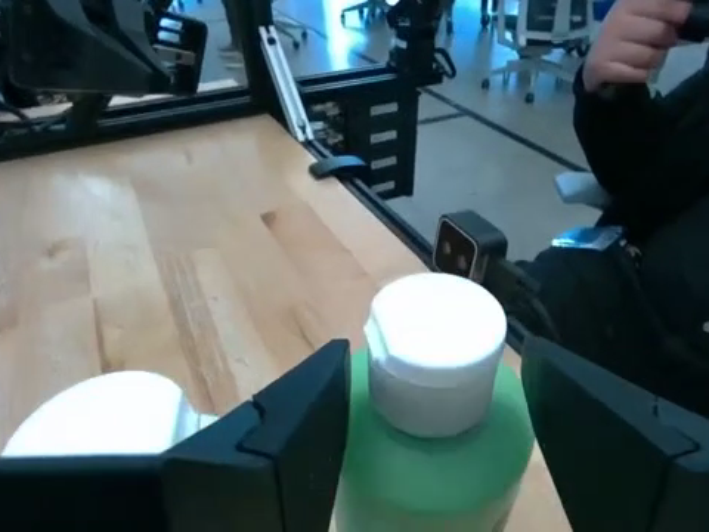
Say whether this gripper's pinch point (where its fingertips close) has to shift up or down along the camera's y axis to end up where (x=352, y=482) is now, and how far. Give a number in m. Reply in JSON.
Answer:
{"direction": "down", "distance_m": 0.026}

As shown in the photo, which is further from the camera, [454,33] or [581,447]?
[454,33]

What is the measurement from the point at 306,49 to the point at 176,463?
432.7 cm

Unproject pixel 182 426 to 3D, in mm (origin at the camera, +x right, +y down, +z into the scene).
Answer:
(-28, 26, 81)

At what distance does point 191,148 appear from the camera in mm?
562

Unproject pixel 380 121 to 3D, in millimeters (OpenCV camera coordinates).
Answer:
(40, -216, 719)

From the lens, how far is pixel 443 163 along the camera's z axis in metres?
2.356

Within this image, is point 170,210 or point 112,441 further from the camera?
point 170,210

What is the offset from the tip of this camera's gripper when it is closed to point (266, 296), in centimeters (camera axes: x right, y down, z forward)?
(-8.1, 0.2, 24.2)

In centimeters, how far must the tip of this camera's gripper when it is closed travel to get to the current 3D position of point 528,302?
20.4

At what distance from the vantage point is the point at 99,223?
438 millimetres

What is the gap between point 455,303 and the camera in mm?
101

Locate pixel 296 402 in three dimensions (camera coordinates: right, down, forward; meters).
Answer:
(-0.009, 0.021, 0.074)

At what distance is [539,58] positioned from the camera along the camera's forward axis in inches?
120.85

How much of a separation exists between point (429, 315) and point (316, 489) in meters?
0.040

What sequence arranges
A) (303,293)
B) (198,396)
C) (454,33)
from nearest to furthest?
(198,396), (303,293), (454,33)

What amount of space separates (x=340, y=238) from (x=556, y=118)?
281.5 centimetres

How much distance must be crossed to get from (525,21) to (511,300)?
3.060m

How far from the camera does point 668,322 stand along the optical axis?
57.2 centimetres

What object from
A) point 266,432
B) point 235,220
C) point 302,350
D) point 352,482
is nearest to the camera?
point 266,432

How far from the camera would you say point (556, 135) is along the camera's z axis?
261.1 centimetres

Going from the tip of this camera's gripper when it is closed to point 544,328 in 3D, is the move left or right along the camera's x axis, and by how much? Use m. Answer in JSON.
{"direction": "right", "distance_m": 0.101}

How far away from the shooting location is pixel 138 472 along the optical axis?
0.036 m

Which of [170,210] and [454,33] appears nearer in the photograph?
[170,210]

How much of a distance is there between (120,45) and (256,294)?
0.569 feet

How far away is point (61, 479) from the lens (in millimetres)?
37

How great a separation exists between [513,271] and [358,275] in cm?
12.0
